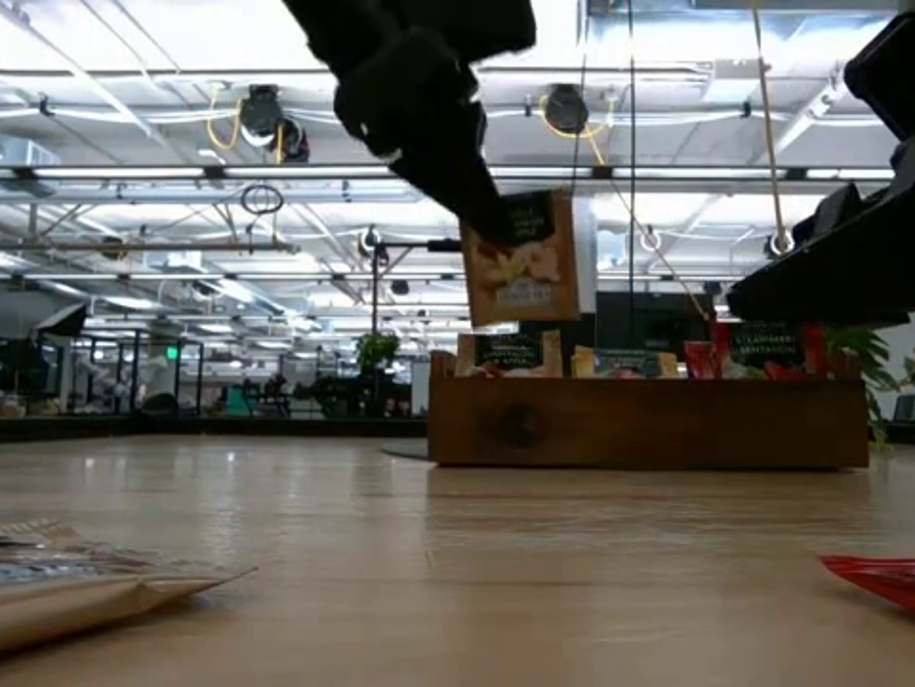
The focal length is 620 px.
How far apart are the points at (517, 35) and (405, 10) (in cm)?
11.3
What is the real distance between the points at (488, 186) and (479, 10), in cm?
8.6
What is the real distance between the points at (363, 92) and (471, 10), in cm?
9.6
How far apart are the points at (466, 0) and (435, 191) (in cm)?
9.5
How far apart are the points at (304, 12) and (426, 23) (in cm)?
11.5
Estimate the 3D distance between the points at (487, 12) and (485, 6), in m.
0.003
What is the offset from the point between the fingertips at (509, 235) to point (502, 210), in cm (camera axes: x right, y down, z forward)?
-0.4, -1.2, -1.0
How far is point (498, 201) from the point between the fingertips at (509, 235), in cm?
2.2
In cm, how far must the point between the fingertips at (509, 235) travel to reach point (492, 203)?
2.2
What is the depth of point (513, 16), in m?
0.313
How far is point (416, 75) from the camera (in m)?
0.257
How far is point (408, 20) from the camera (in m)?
0.251
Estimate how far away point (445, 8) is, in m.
0.311
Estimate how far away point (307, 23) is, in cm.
32.8
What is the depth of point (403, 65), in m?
0.254
